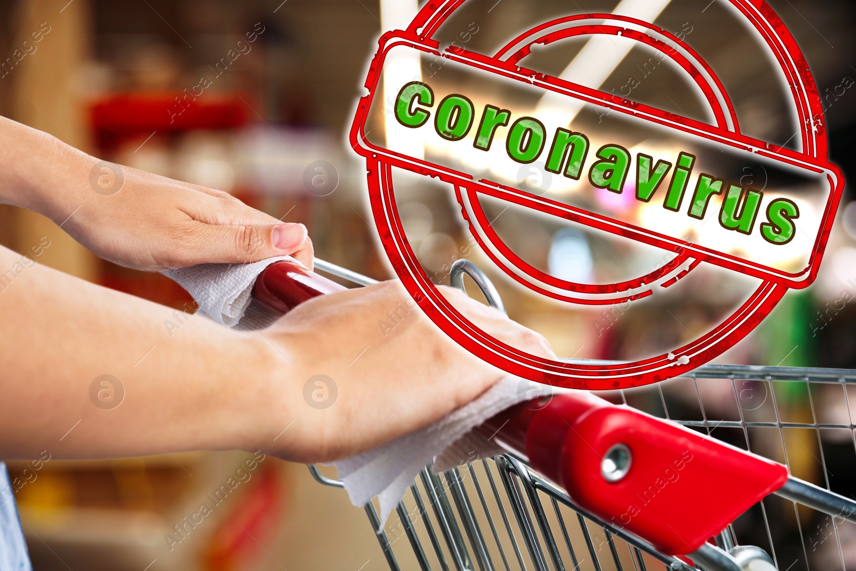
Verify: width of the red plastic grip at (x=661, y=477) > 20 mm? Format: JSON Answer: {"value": true}
